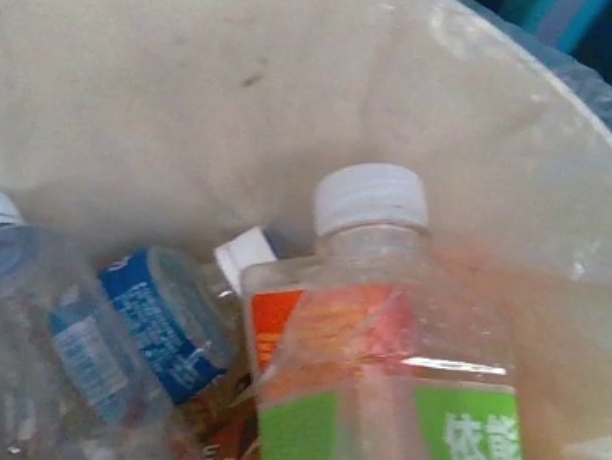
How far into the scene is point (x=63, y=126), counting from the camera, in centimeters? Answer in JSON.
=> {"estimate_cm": 21}
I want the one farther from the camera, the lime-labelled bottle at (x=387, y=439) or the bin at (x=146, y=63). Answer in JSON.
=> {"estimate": "bin"}
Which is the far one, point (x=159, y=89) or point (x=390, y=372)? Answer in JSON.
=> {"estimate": "point (x=159, y=89)"}
